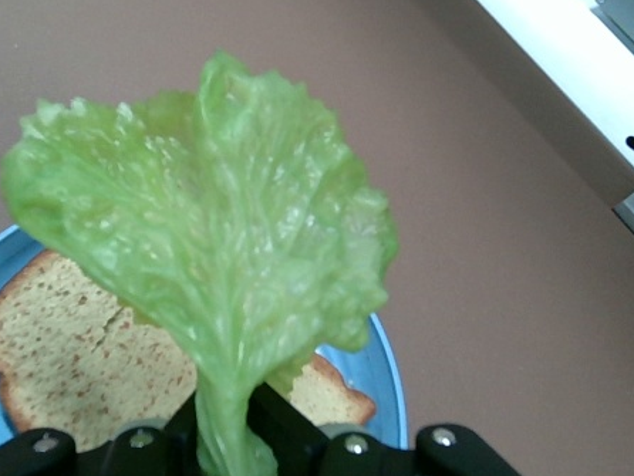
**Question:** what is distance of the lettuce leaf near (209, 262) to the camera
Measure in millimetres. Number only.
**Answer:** 126

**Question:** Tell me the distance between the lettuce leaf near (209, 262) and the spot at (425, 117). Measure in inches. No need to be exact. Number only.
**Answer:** 11

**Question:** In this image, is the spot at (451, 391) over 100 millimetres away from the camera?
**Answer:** Yes

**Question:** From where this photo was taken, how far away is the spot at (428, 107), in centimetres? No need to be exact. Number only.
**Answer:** 37

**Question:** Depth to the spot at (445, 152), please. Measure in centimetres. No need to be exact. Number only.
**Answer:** 36

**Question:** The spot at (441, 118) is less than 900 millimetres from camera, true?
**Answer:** Yes

